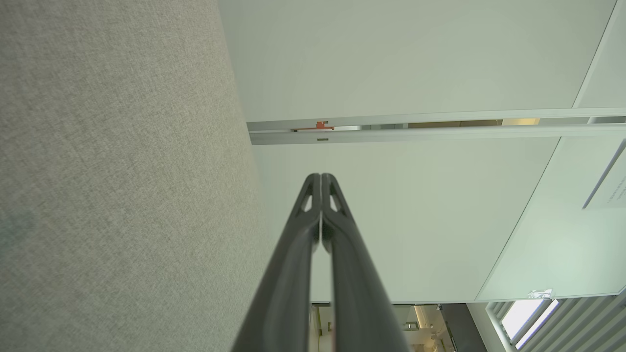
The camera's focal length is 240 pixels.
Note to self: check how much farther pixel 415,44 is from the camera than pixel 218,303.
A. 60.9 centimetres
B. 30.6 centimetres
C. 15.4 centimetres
B
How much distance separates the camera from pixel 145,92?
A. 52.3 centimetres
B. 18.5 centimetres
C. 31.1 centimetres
B
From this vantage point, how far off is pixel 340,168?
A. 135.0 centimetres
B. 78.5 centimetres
B
